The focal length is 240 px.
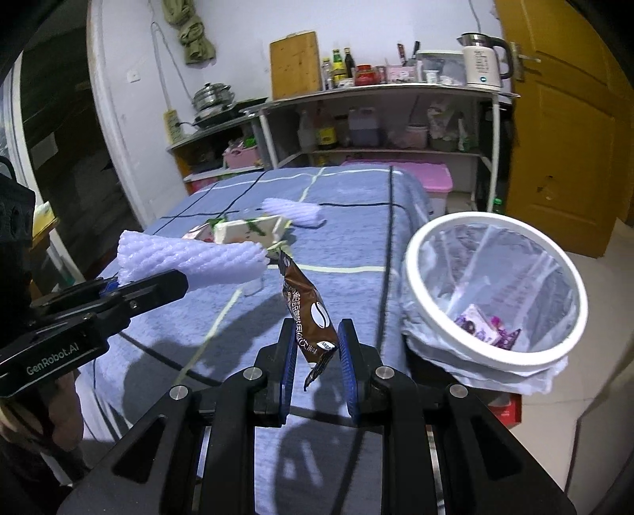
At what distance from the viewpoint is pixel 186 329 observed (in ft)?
0.761

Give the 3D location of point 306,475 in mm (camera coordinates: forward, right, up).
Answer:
(113, -6, -134)

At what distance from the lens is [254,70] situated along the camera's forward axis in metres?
1.164

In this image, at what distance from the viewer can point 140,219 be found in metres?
1.259

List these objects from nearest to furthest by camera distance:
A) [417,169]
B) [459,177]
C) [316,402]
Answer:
[316,402]
[417,169]
[459,177]

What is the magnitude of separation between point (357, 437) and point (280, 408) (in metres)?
0.102

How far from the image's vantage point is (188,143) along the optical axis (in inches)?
50.19

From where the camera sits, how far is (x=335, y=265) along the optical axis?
10.56 inches

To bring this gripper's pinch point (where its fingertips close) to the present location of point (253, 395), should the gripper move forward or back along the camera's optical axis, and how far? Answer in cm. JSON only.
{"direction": "back", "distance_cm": 6.0}

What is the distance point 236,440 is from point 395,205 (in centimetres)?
36.3

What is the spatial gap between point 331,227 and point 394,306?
0.153 m

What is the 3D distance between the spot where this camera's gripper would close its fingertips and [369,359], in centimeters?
4.6

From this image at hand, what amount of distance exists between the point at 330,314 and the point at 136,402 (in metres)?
0.215

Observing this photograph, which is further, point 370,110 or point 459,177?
point 459,177

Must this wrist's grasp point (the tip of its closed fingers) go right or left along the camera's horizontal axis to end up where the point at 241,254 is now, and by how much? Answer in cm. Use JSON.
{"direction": "left", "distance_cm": 5.2}

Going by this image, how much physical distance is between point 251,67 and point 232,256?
1666 mm

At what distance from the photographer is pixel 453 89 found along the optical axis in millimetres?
615

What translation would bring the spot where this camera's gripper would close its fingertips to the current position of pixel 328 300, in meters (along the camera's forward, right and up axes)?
(0.102, 0.011, 0.004)

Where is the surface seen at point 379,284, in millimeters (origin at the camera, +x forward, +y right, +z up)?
(232, 63, -18)

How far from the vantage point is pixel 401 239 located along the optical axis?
0.292 m

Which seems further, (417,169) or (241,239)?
(417,169)

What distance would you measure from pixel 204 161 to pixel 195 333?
1.436 metres

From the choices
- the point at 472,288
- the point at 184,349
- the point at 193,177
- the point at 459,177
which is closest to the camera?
the point at 184,349

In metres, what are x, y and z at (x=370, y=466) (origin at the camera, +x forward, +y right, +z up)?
(0.118, 0.037, -0.133)

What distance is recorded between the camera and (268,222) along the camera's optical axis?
0.913ft

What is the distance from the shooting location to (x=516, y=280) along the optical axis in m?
0.272

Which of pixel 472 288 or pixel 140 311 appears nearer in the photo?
pixel 140 311
